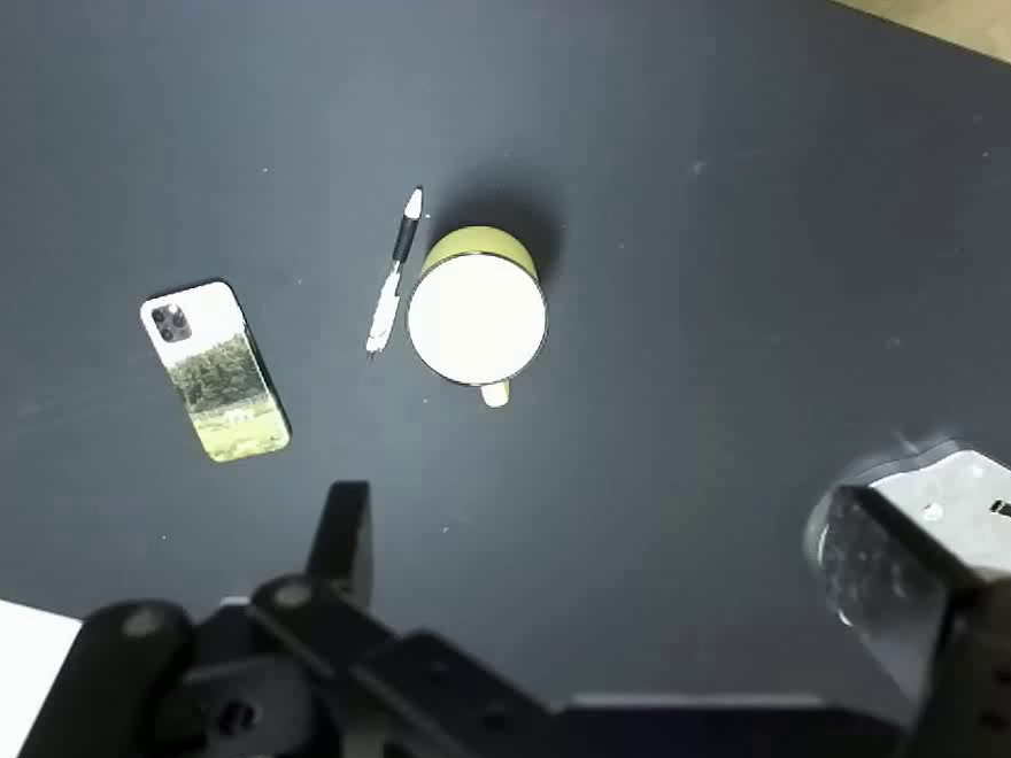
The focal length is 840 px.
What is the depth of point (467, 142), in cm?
59.2
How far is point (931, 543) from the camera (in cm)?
13.2
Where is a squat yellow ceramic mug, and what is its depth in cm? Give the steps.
Pixel: (478, 308)
Edge pixels: (422, 272), (540, 345)
Size in the image = √((540 − 422)² + (345 − 272)²) = 139 px
Real size ≈ 9.2 cm
Depth = focal length × real size ÷ size in the image = 840 × 9.2 ÷ 139 = 55.6 cm
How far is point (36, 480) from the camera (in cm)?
74.7
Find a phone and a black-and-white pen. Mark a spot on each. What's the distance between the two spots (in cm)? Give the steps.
Phone: pixel (192, 317), depth ≈ 65.8 cm
Black-and-white pen: pixel (386, 311), depth ≈ 65.1 cm
Difference across the image ≈ 15.2 cm
Depth difference = 65.8 − 65.1 = 0.7 cm
Straight-line distance = √(difference across the image² + depth difference²) = √(15.2² + 0.7²) = 15.2 cm
